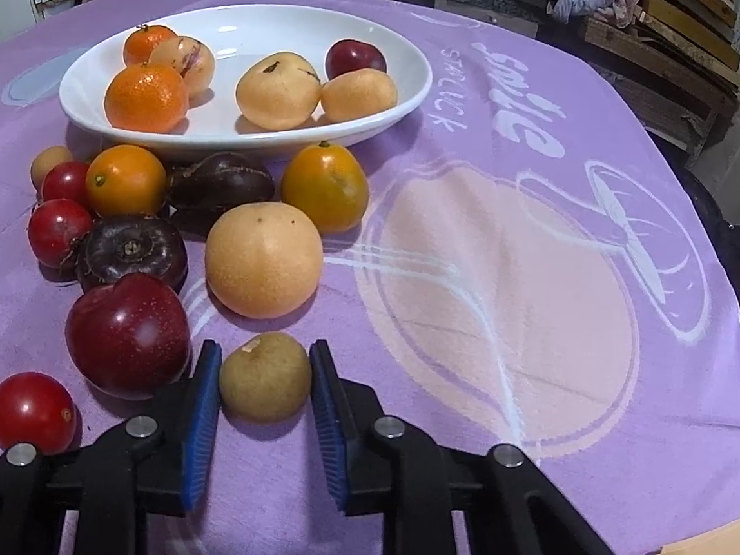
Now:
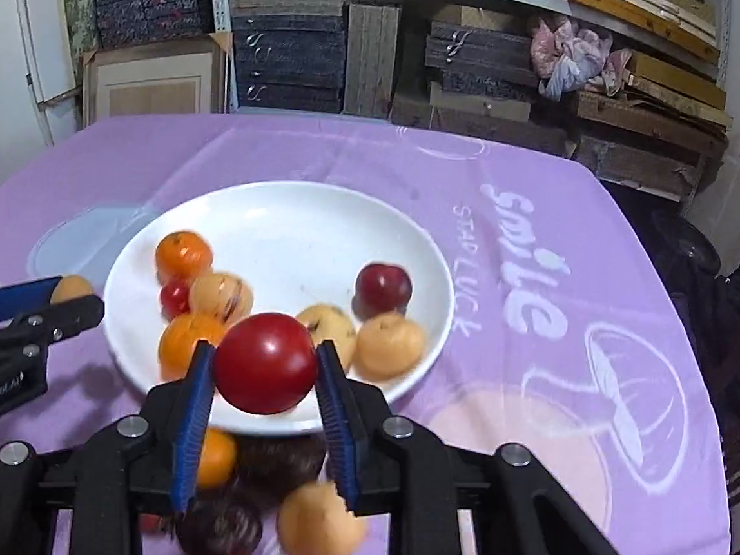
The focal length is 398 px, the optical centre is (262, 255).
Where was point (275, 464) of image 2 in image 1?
[206, 173]
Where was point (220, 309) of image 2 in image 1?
[177, 64]
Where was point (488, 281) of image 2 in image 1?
[475, 100]
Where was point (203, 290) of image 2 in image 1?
[161, 50]
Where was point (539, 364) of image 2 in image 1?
[534, 170]
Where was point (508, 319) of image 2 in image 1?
[498, 128]
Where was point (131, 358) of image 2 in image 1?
[77, 111]
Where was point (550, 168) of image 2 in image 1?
[549, 54]
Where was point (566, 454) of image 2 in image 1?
[577, 260]
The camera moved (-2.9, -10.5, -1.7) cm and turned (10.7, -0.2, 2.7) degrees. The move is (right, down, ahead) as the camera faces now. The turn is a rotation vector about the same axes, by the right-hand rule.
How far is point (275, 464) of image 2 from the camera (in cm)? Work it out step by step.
Same point in image 1: (206, 173)
Lens distortion: too large to triangulate
Estimated depth ≈ 17.6 cm
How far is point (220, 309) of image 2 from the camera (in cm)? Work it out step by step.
Same point in image 1: (177, 64)
Lens distortion: too large to triangulate
Estimated depth ≈ 25.1 cm
